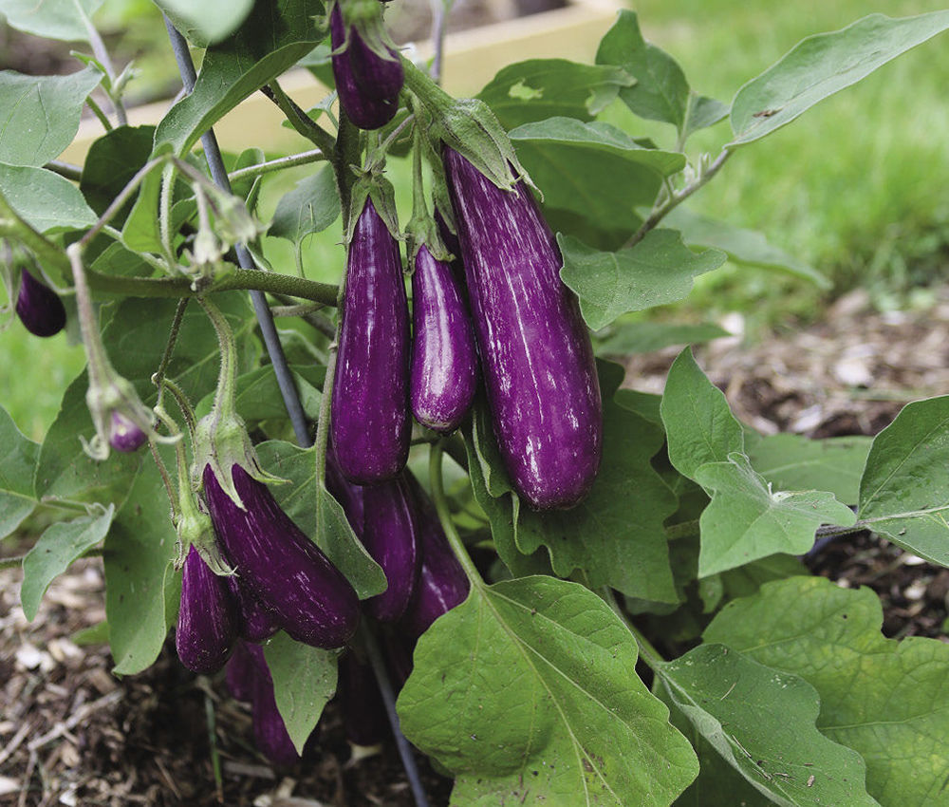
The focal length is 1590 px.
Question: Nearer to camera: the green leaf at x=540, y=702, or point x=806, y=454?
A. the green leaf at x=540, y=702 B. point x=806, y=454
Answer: A

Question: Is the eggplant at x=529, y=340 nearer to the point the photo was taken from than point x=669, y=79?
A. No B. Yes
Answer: B

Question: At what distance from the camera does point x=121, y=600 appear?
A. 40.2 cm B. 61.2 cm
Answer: B

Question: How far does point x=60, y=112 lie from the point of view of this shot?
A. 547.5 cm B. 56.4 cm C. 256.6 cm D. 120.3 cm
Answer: B

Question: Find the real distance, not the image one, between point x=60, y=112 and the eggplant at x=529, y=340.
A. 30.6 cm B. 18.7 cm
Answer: B

